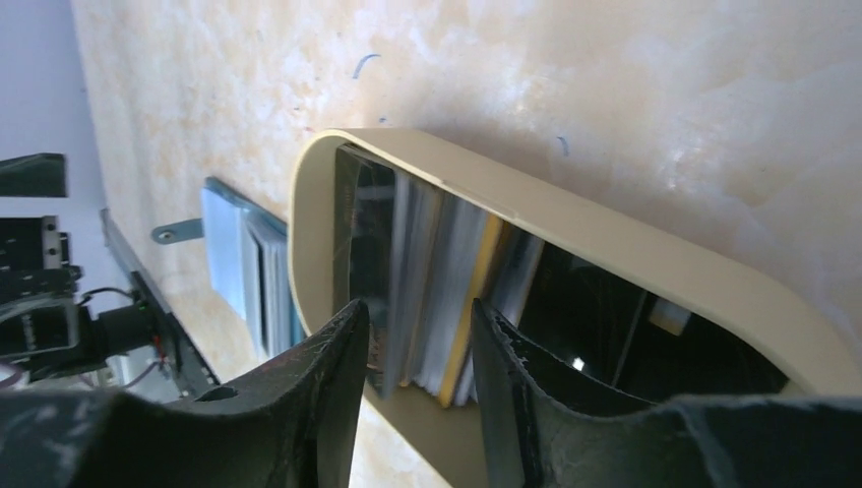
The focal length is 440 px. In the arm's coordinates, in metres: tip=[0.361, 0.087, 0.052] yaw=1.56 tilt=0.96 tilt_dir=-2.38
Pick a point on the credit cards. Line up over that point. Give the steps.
Credit cards: at (437, 275)
Spot straight below the gripper: (423, 306)
Gap right in the image ≈ 0.005 m
Gap up in the image ≈ 0.012 m
Image right, in the arm's axes = (cos(yaw), sin(yaw)) = (cos(1.56), sin(1.56)) = (0.011, 1.000)
Image up, in the arm's axes = (-sin(yaw), cos(yaw)) = (-1.000, 0.011)
Move = gap right * image right + gap up * image up = 0.005 * (0.011, 1.000) + 0.012 * (-1.000, 0.011) = (-0.012, 0.005) m
Target = tip + move = (0.361, 0.087) + (-0.012, 0.005) = (0.349, 0.092) m
Length of the move = sqrt((-0.012)^2 + 0.005^2) = 0.013 m
Lined up already (within 0.02 m)? 0.013 < 0.02, so yes
